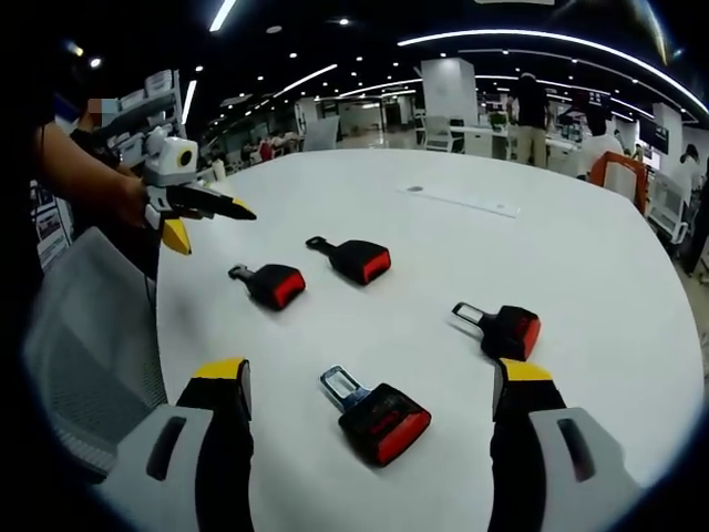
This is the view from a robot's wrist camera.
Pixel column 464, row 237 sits 35 centimetres from the camera.
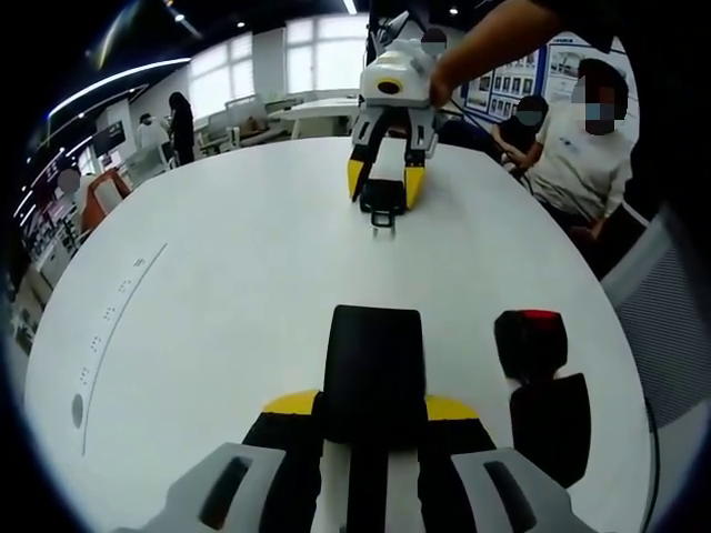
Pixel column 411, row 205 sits 25 centimetres from the camera.
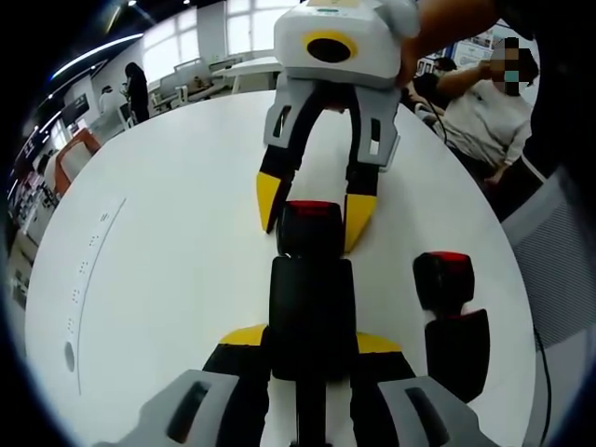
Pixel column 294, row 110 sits 13 centimetres from the camera.
